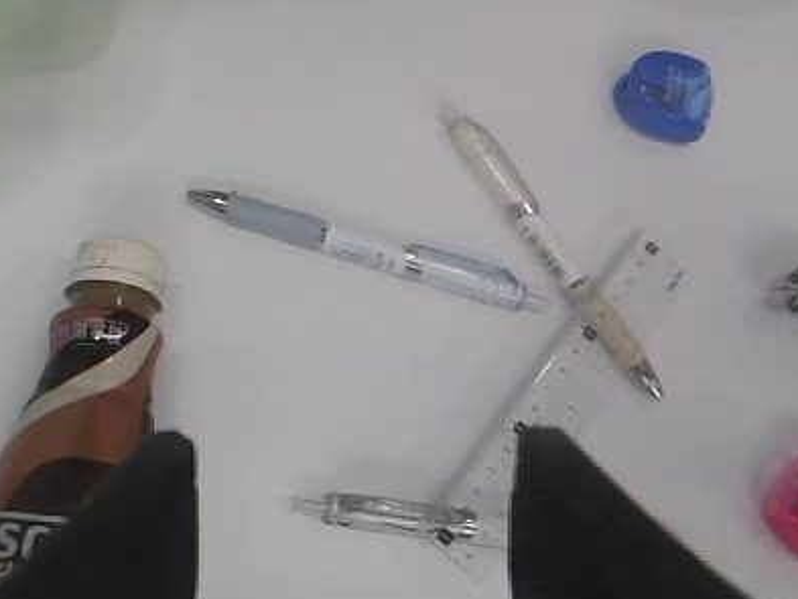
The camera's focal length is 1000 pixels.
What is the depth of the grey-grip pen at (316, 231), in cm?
39.9
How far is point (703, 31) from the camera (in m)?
0.477
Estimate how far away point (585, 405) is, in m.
0.385
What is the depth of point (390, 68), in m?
0.437
